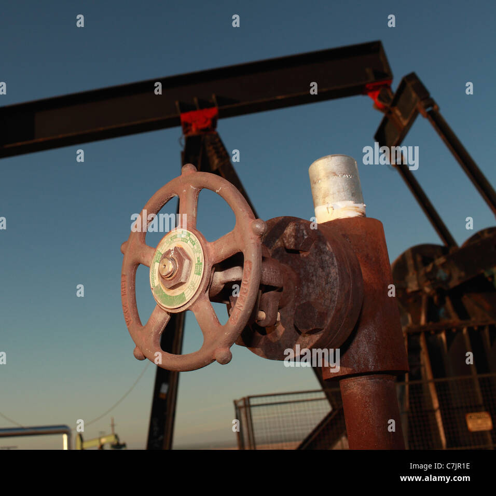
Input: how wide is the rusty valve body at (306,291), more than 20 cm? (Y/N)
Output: N.
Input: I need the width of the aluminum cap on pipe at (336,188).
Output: Just about 5.6 cm.
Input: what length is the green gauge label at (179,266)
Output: 8.3 cm end to end.
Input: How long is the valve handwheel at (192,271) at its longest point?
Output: About 20.5 cm.
